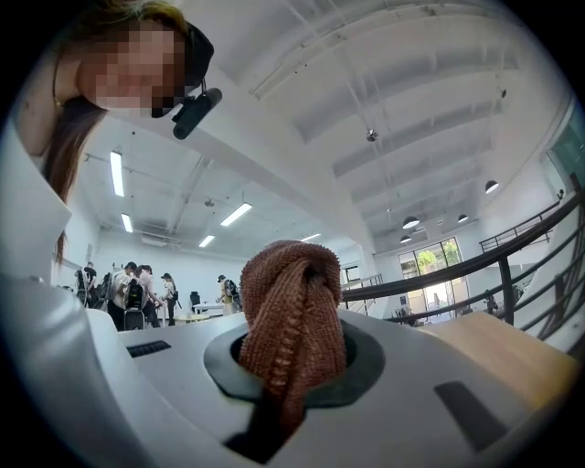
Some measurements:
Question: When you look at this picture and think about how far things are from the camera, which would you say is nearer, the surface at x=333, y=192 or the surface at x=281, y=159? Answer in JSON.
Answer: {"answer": "surface at x=281, y=159"}

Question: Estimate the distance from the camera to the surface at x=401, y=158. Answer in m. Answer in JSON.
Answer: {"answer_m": 3.02}

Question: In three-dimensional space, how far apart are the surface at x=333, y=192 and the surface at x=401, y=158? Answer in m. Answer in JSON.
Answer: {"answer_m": 2.42}

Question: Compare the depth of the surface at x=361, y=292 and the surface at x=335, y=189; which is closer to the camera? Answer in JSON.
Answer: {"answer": "surface at x=361, y=292"}

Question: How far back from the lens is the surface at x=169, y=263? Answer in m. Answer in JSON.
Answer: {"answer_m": 4.44}

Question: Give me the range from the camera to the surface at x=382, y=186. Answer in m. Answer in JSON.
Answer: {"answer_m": 4.20}

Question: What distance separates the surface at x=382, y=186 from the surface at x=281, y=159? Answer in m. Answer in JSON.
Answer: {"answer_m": 4.20}

